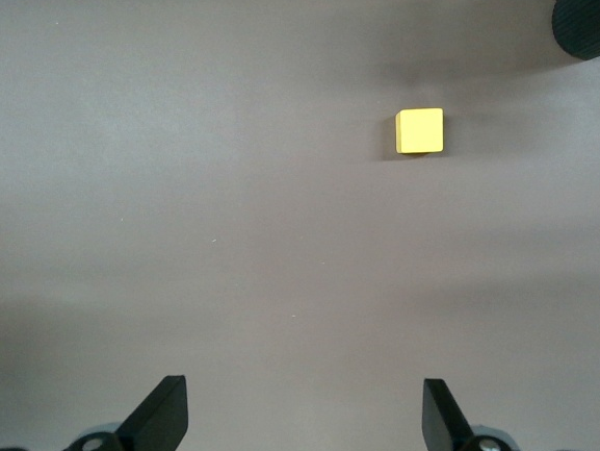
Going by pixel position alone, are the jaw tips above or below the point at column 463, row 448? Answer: Above
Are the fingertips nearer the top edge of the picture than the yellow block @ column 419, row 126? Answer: No
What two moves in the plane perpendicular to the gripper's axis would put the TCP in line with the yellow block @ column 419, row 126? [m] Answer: Right: 0.112 metres and up: 0.158 metres
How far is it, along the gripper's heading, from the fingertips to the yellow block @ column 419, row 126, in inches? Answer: 12.7 inches
